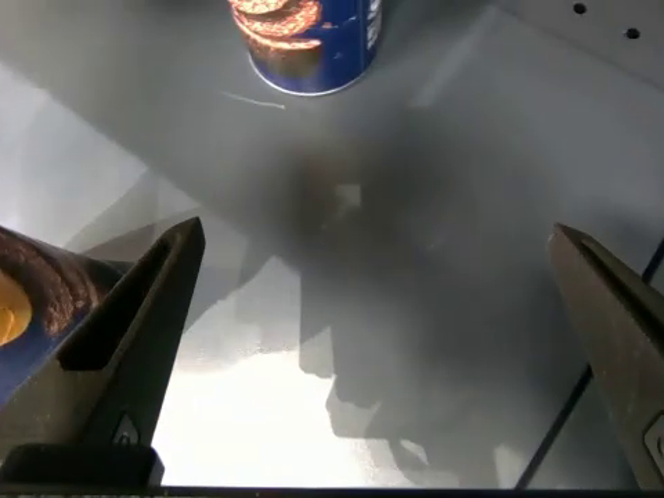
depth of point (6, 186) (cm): 23.8
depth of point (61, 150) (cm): 24.0
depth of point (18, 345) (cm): 12.8
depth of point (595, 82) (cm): 20.7
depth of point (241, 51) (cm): 24.2
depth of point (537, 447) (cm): 17.5
